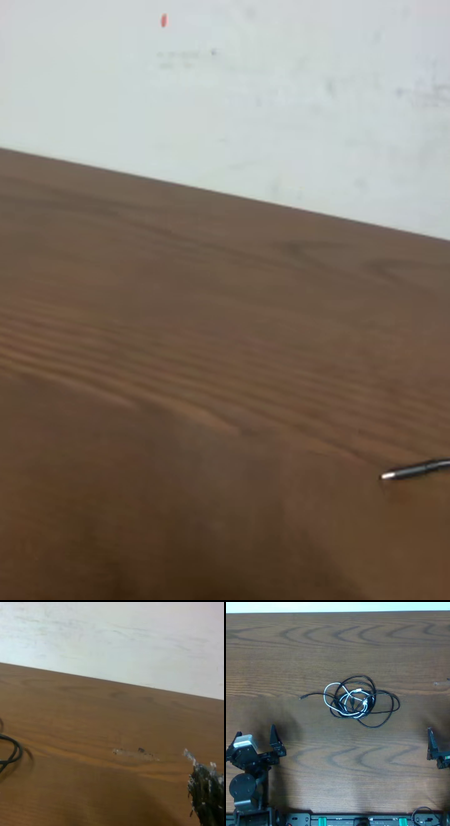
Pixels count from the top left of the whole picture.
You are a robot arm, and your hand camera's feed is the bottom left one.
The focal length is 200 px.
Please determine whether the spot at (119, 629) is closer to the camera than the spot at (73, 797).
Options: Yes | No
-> No
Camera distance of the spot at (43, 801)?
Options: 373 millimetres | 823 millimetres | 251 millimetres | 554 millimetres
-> 251 millimetres
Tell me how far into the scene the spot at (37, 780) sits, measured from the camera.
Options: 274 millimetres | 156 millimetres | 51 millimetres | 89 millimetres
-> 274 millimetres
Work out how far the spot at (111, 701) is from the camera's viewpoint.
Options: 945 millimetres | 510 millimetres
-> 510 millimetres
